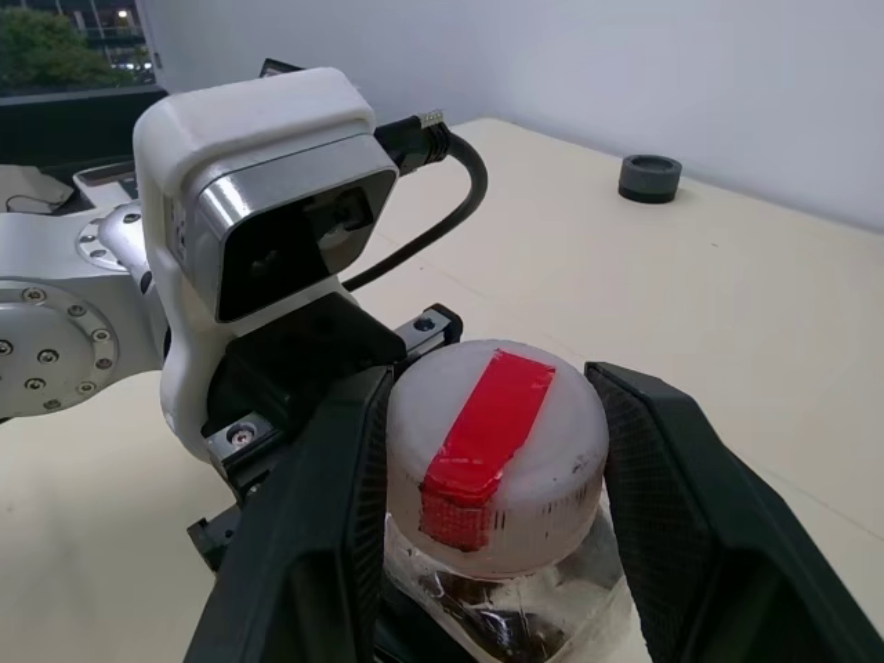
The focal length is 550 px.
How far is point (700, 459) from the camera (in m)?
0.067
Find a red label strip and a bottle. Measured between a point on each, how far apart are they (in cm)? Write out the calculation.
Red label strip: pixel (492, 427), depth ≈ 8.5 cm
Bottle: pixel (502, 544), depth ≈ 8.0 cm
Gap in the image plane ≈ 1.7 cm
Depth gap = 8.5 − 8.0 = 0.5 cm
Straight-line distance = √(gap in the image plane² + depth gap²) = √(1.7² + 0.5²) = 1.8 cm
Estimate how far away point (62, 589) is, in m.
0.244
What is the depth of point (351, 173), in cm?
11.2
